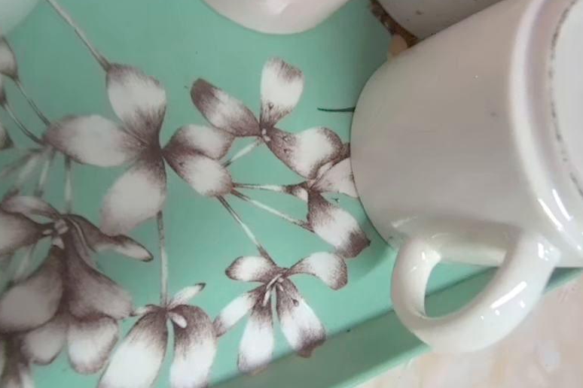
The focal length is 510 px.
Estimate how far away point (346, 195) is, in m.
0.196
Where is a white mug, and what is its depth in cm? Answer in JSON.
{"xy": [520, 128], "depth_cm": 13.2}
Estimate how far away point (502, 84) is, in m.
0.136
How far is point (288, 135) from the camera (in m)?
0.186
